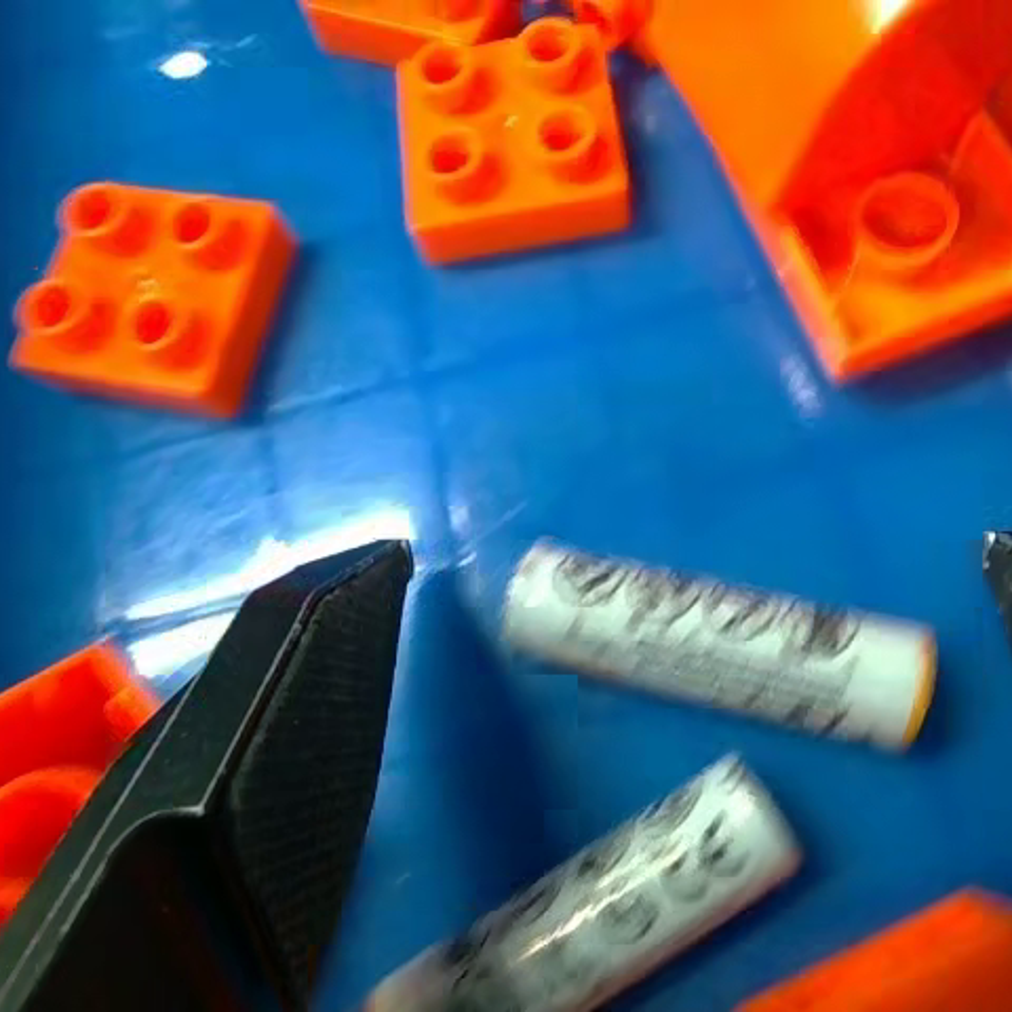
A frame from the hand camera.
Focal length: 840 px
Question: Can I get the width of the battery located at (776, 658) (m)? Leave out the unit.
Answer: 0.014

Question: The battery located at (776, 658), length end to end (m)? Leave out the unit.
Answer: 0.050

